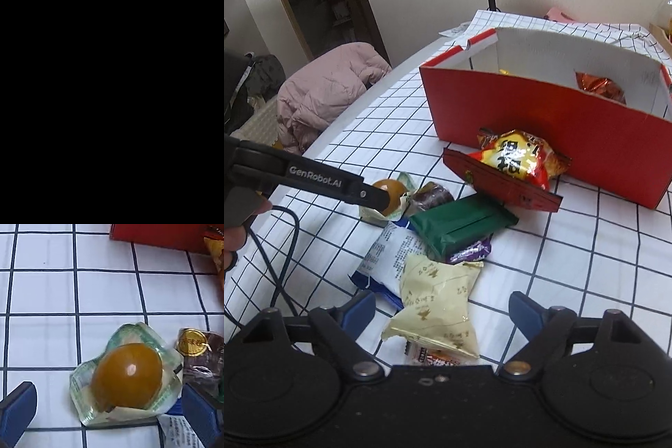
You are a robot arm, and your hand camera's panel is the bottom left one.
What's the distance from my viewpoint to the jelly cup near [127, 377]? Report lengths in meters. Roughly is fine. 0.18
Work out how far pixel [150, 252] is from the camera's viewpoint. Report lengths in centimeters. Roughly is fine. 25
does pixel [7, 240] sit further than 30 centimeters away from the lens No
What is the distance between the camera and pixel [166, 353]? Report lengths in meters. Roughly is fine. 0.20
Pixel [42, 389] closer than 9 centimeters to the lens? No
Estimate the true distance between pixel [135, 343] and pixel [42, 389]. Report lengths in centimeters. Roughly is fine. 6
